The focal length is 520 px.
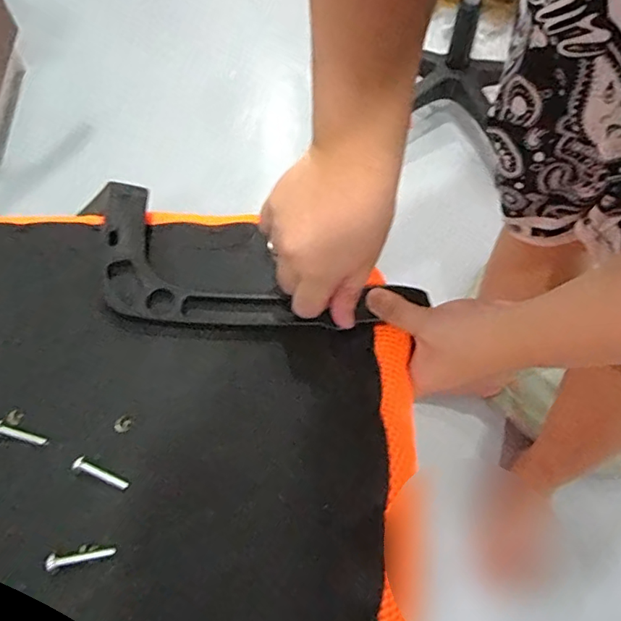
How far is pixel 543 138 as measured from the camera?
1.446ft

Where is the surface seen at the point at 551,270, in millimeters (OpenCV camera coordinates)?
(273, -45, 584)

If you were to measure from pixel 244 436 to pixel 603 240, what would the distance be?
0.36 meters

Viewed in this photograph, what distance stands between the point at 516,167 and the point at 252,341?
0.29 m

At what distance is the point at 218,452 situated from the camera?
352 millimetres

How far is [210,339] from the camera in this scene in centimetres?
38.2

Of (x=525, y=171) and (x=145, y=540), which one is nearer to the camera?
(x=145, y=540)

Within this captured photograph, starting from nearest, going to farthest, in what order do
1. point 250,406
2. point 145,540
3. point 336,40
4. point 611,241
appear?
point 336,40 → point 145,540 → point 250,406 → point 611,241

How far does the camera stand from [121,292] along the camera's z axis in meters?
0.40

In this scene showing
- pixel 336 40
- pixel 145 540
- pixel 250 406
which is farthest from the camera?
pixel 250 406

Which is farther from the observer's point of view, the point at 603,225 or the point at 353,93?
the point at 603,225

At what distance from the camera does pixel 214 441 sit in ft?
1.17

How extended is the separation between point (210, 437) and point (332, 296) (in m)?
0.13

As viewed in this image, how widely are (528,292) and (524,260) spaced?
4.1cm

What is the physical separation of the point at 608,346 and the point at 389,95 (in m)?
0.18

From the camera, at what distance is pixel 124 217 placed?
16.41 inches

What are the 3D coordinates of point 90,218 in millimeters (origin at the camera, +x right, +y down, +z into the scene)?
(-192, -80, 449)

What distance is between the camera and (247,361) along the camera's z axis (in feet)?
1.23

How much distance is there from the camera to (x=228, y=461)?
348 mm

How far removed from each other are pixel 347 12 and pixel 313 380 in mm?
225

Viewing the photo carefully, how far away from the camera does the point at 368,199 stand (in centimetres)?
30.5

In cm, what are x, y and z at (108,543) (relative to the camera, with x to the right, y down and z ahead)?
(-12.4, 14.4, 31.8)

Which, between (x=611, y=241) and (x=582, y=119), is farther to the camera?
(x=611, y=241)
